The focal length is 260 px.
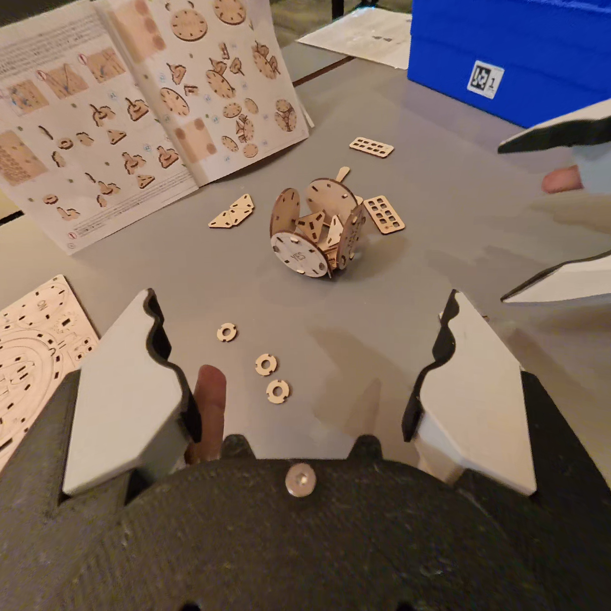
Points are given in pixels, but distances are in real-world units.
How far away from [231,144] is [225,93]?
1.98 inches

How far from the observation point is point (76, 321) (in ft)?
0.810

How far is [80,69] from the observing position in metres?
0.244

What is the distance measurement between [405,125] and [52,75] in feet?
1.278

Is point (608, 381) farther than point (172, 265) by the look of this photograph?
No

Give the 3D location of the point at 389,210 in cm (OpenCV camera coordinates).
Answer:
(8.9, -10.1, 27.2)

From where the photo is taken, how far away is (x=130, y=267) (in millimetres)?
279

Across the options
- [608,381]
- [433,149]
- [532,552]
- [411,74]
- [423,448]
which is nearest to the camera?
[532,552]

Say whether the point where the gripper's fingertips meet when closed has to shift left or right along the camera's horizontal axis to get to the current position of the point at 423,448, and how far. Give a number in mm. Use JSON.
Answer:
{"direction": "right", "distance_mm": 32}

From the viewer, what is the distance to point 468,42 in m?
0.314

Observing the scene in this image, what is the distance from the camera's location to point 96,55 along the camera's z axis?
0.244 meters

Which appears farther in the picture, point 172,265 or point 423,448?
point 172,265

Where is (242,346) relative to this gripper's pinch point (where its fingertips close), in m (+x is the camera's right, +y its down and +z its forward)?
(-0.053, 0.049, 0.065)

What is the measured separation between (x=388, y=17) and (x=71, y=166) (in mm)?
698

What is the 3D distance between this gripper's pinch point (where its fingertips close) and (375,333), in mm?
89

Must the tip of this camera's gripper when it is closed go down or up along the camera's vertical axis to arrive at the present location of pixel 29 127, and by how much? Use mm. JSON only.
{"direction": "up", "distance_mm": 156}

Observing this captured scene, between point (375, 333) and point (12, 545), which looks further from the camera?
point (375, 333)

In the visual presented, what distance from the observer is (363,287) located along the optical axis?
0.764ft

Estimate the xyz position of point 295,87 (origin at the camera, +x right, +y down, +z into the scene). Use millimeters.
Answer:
(-18, -382, 448)

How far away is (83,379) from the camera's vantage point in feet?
0.247

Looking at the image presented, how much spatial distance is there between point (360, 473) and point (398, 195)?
29.8 centimetres

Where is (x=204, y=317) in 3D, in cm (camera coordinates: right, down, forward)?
(-9.4, 1.1, 23.7)

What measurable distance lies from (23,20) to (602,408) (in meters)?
0.534

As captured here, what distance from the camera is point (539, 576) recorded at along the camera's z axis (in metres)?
0.042

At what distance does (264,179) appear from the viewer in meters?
0.329

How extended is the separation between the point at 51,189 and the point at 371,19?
0.715 metres

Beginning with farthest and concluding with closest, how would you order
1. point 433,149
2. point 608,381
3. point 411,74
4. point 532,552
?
point 411,74
point 433,149
point 608,381
point 532,552
